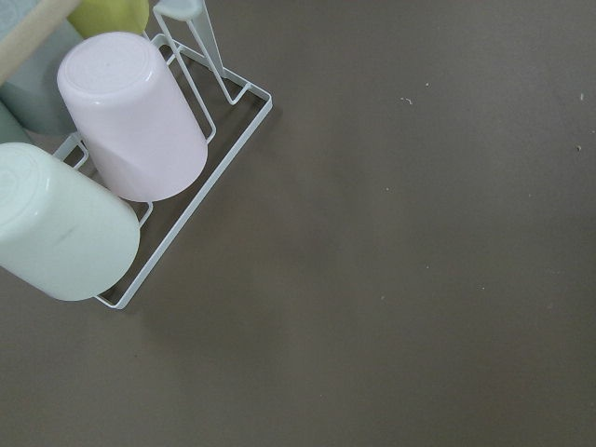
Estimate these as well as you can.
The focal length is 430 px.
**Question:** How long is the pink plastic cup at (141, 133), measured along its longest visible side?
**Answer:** 100 mm

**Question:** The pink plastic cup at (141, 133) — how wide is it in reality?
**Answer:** 61 mm

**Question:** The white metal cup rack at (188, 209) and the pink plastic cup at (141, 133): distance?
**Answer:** 128 mm

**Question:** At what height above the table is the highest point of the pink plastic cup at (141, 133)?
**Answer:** 159 mm

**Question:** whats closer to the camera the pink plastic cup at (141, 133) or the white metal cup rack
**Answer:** The pink plastic cup

